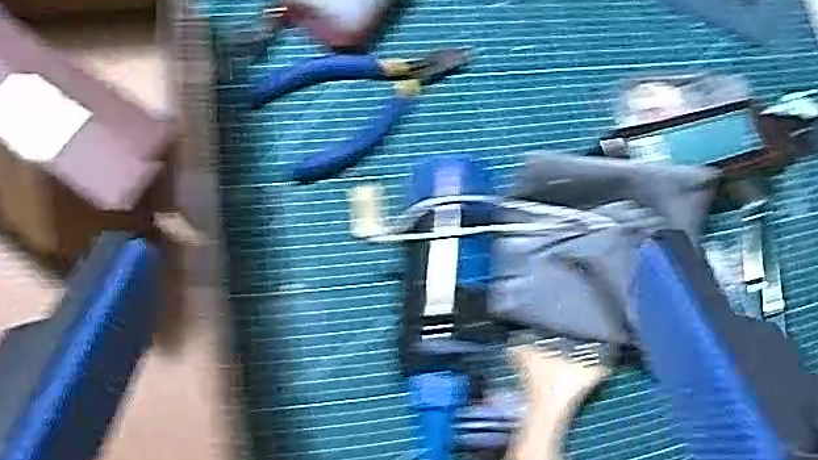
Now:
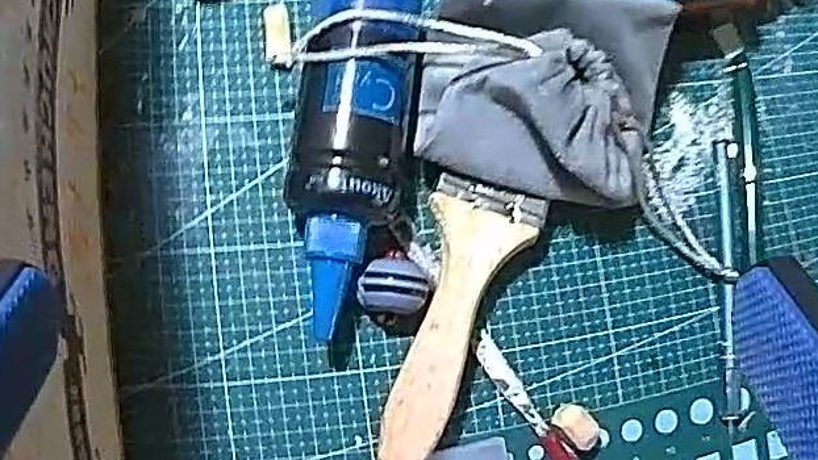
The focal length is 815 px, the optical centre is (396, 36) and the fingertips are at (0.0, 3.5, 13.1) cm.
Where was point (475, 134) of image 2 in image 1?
[555, 296]
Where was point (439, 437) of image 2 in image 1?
out of view
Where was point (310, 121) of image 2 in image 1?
[412, 293]
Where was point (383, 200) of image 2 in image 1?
[475, 355]
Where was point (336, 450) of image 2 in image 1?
out of view
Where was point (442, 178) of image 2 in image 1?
[526, 333]
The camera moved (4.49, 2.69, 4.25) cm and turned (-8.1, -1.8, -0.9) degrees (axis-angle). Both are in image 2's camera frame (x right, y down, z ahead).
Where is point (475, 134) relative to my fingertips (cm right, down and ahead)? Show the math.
In image 1: (555, 296)
Lens distortion: too large to triangulate
Depth ≈ 28.4 cm
Right of the camera = (x - centre x) · depth / focal length = (475 - 396) · 28.4 / 815 = 2.8 cm
Down from the camera = (y - centre y) · depth / focal length = (134 - 36) · 28.4 / 815 = 3.4 cm
Offset = (right, down, depth) - fingertips = (2.8, 3.4, 28.4) - (0.0, 3.5, 13.1) = (2.8, -0.1, 15.3) cm
Between the fingers? no
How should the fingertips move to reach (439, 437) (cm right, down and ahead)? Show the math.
In image 1: out of view, so can't triangulate
Depth ≈ 25.1 cm
Right of the camera ≈ 1.5 cm
Down from the camera ≈ 13.5 cm
Offset = (right, down, depth) - fingertips = (1.5, 13.5, 25.1) - (0.0, 3.5, 13.1) = (1.5, 10.0, 12.0) cm
Between the fingers? no
